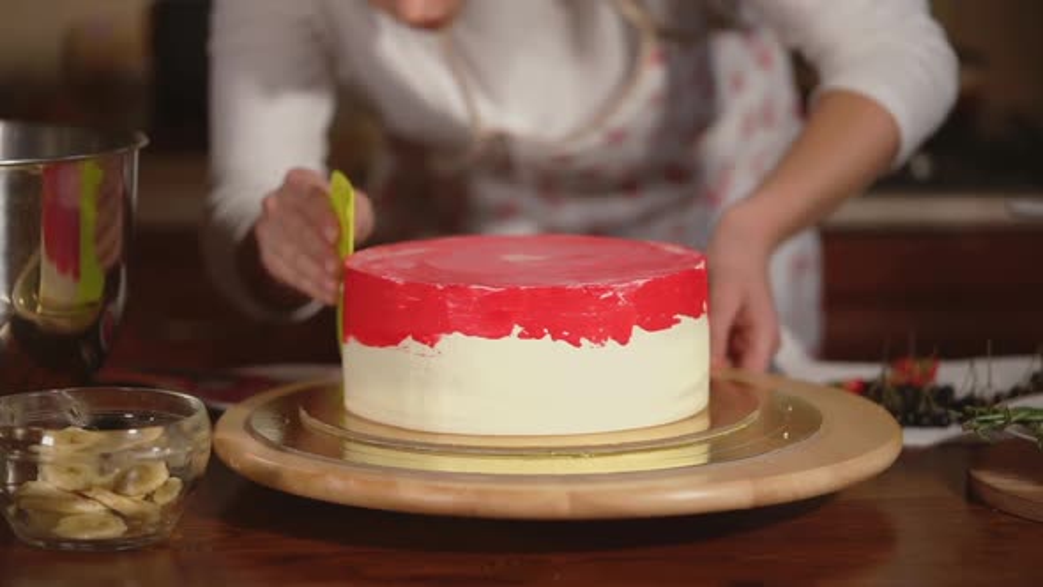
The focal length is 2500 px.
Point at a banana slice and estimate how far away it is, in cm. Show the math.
Position in the image: (53, 499)
Opposite edges: (15, 494), (105, 510)
Size in pixels = √((105 − 15)² + (510 − 494)²) = 91 px
Real size ≈ 4.3 cm
Depth = focal length × real size ÷ size in pixels = 2500 × 4.3 ÷ 91 = 118.1 cm
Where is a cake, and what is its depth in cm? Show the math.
Position in the image: (525, 335)
Opposite edges: (345, 335), (706, 335)
Size in pixels = 706 − 345 = 361 px
Real size ≈ 18.6 cm
Depth = focal length × real size ÷ size in pixels = 2500 × 18.6 ÷ 361 = 128.8 cm
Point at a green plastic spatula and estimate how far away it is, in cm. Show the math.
Position in the image: (347, 232)
Opposite edges: (342, 345), (343, 174)
Size in pixels = √((343 − 342)² + (345 − 174)²) = 171 px
Real size ≈ 9.5 cm
Depth = focal length × real size ÷ size in pixels = 2500 × 9.5 ÷ 171 = 138.9 cm
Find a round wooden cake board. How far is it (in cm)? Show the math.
Position in the image: (575, 483)
Opposite edges: (230, 467), (898, 451)
Size in pixels = √((898 − 230)² + (467 − 451)²) = 668 px
Real size ≈ 32.7 cm
Depth = focal length × real size ÷ size in pixels = 2500 × 32.7 ÷ 668 = 122.4 cm
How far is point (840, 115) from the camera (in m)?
1.624
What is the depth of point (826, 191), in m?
1.601
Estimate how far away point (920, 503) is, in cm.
128.8
